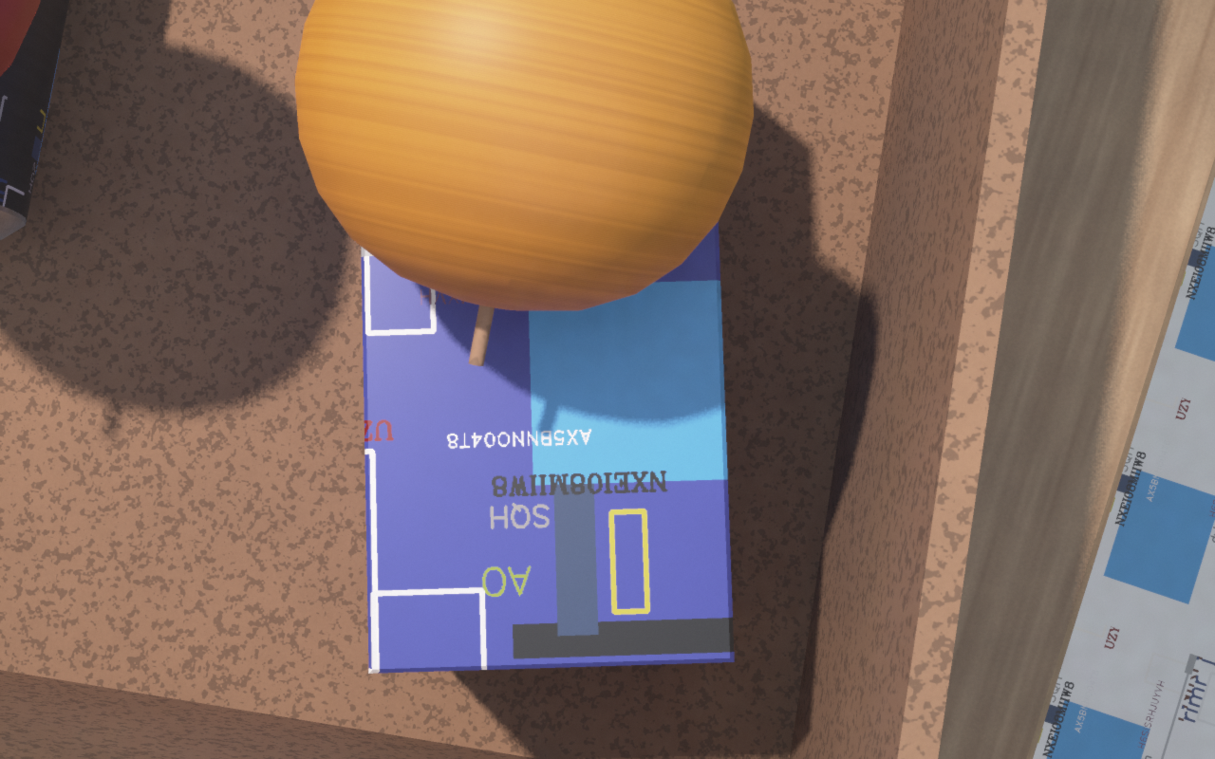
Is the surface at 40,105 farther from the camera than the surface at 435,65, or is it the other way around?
It would be the surface at 40,105.
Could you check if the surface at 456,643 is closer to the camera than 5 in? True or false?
false
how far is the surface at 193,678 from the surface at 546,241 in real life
They're about 7.1 in apart.
